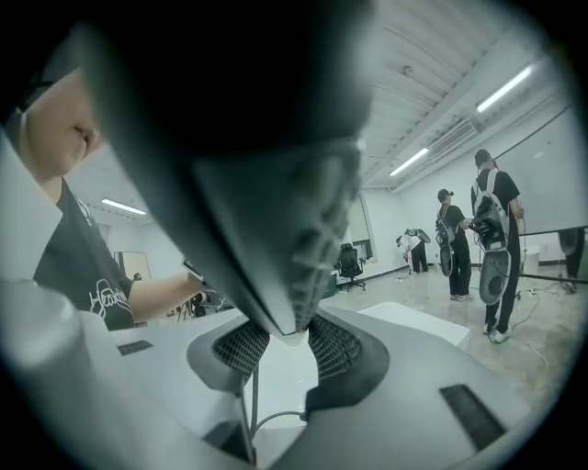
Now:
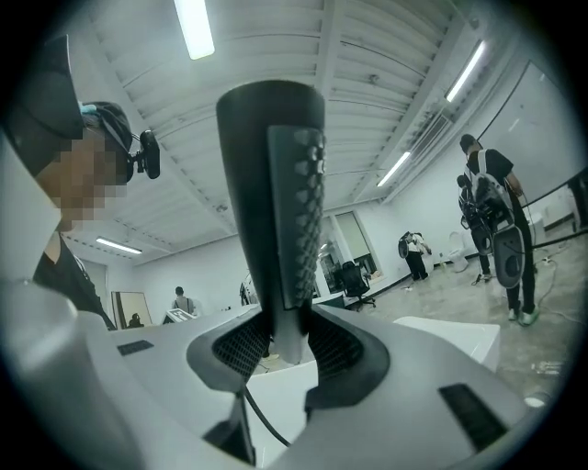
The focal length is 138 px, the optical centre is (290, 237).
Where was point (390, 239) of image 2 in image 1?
[391, 229]
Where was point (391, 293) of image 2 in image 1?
[382, 280]
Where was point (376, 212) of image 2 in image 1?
[383, 200]
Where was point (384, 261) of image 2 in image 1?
[381, 249]
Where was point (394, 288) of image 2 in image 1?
[386, 277]
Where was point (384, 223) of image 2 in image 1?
[389, 212]
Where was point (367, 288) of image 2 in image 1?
[361, 272]
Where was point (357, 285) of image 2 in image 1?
[351, 267]
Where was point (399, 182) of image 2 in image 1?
[411, 175]
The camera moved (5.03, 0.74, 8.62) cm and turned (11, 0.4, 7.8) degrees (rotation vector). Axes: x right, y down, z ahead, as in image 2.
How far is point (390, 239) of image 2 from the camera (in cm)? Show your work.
In image 1: (391, 229)
Lens distortion: too large to triangulate
Depth ~ 382.7 cm
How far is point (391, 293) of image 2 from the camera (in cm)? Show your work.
In image 1: (382, 280)
Lens distortion: too large to triangulate
Depth ~ 292.4 cm
